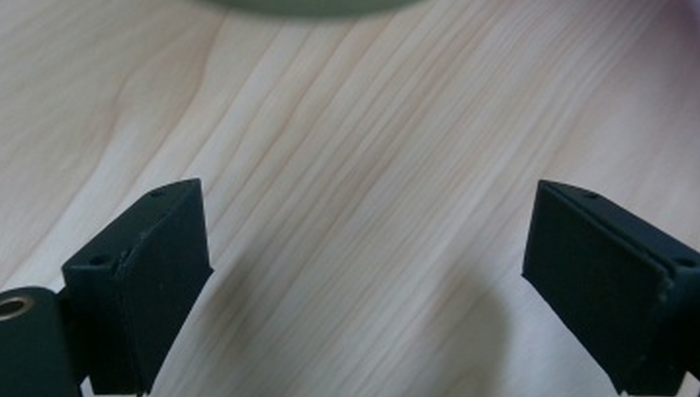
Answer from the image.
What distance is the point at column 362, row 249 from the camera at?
Roughly 11.4cm.

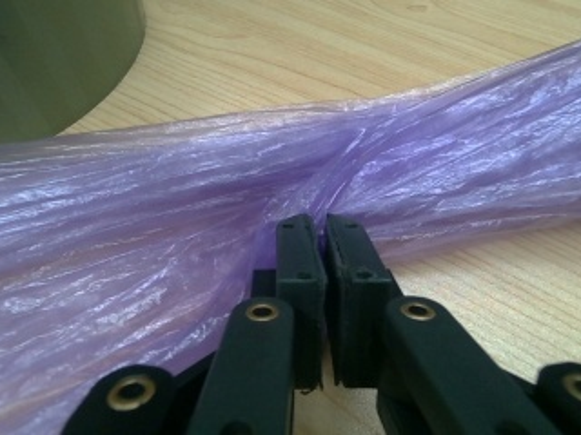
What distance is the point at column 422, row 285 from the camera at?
Roughly 11.2cm.

